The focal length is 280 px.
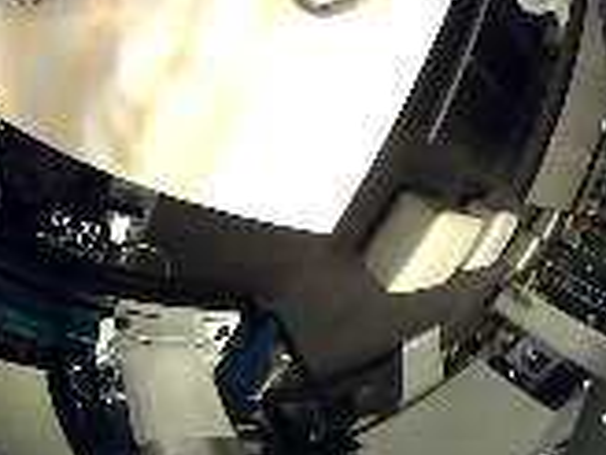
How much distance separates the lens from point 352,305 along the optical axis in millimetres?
2142

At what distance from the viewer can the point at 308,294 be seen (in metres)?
1.80

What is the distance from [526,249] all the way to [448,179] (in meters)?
2.90

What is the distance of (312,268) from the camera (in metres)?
1.65

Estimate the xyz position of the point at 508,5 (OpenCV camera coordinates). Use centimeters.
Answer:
(134.6, -117.7, 112.3)

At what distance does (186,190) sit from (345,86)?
20.2 cm

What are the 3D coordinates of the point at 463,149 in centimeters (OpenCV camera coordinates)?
(105.6, -41.1, 169.2)

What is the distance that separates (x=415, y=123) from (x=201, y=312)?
1369mm

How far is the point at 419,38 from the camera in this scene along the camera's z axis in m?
0.28

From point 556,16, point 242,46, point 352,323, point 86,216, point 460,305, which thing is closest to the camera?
point 242,46

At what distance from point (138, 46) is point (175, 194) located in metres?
0.15

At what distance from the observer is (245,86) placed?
237 mm

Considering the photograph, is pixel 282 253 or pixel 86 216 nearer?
pixel 86 216

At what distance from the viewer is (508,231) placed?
7.112 ft

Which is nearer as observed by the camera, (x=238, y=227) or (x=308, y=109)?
(x=308, y=109)

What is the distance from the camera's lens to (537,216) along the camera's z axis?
3.66 meters

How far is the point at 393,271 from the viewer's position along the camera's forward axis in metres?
1.56

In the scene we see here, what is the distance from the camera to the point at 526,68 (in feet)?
5.09

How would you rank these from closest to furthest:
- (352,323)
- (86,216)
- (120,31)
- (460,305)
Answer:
(120,31)
(86,216)
(352,323)
(460,305)

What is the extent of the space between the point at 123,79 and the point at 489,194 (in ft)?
8.85

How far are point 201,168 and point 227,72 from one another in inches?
3.91

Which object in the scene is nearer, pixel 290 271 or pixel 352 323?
pixel 290 271

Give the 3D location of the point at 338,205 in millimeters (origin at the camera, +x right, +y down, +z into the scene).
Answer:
(46, -27, 384)
